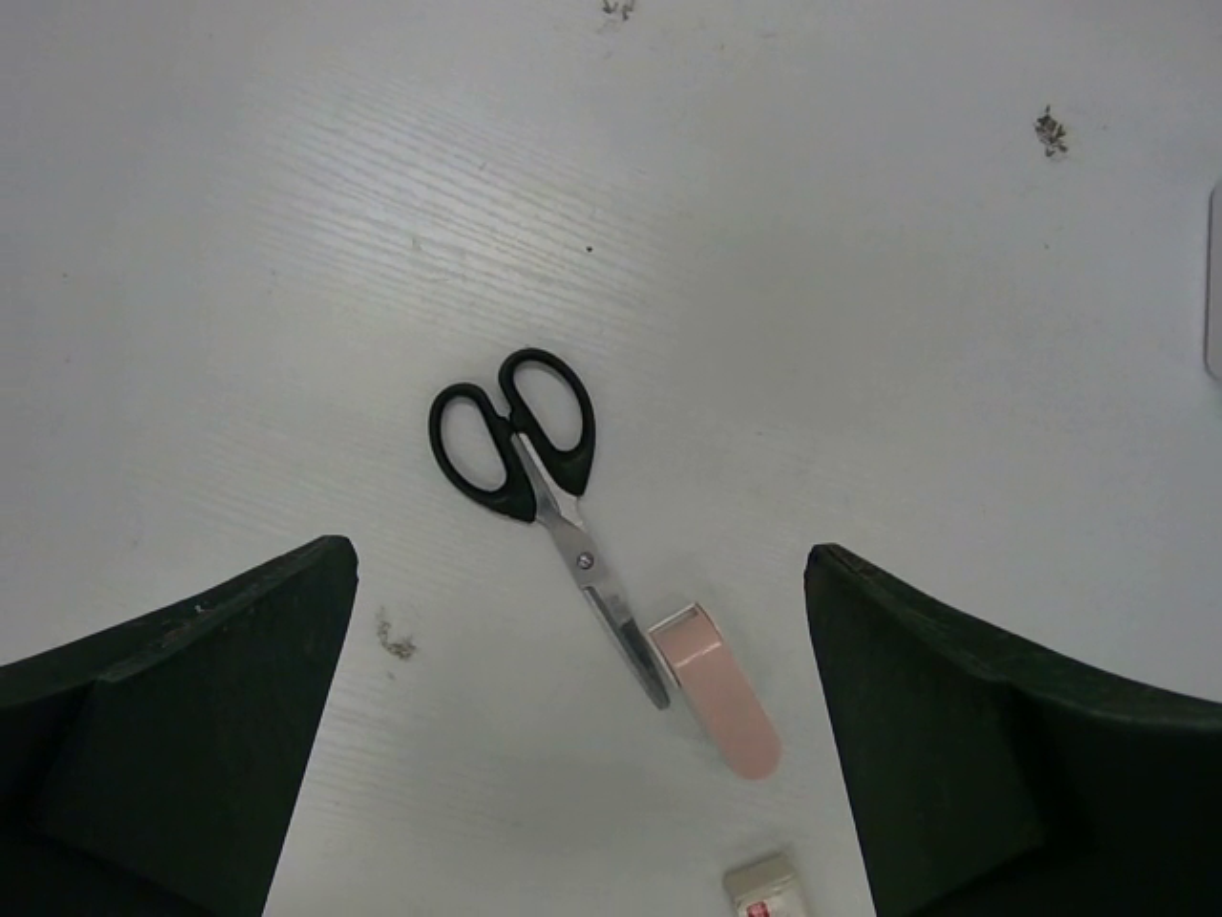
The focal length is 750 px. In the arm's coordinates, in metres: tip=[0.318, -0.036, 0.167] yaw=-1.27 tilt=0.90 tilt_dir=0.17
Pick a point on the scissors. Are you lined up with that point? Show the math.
Scissors: pixel (545, 476)
Where the gripper would land, going straight down: (528, 515)
Error right in the picture ~ 0.007 m
Error up in the picture ~ 0.016 m
Picture right, in the arm's axes = (cos(yaw), sin(yaw)) = (cos(-1.27), sin(-1.27)) = (0.296, -0.955)
Picture up, in the arm's axes = (-sin(yaw), cos(yaw)) = (0.955, 0.296)
Move = error right * picture right + error up * picture up = 0.007 * (0.296, -0.955) + 0.016 * (0.955, 0.296) = (0.017, -0.002) m
New position = tip + move = (0.318, -0.036) + (0.017, -0.002) = (0.335, -0.038) m
Length of the move = sqrt(0.017**2 + (-0.002)**2) = 0.017 m
Lined up (within 0.02 m)? 0.017 < 0.02, so yes
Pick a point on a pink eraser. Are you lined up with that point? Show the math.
Pink eraser: pixel (690, 640)
Where the gripper would land, going straight down: (528, 515)
Error right in the picture ~ 0.060 m
Error up in the picture ~ -0.047 m
Picture right, in the arm's axes = (cos(yaw), sin(yaw)) = (cos(-1.27), sin(-1.27)) = (0.296, -0.955)
Picture up, in the arm's axes = (-sin(yaw), cos(yaw)) = (0.955, 0.296)
Move = error right * picture right + error up * picture up = 0.060 * (0.296, -0.955) + (-0.047) * (0.955, 0.296) = (-0.027, -0.071) m
New position = tip + move = (0.318, -0.036) + (-0.027, -0.071) = (0.291, -0.107) m
Length of the move = sqrt((-0.027)**2 + (-0.071)**2) = 0.076 m
Lined up (within 0.02 m)? 0.076 >= 0.02, so no
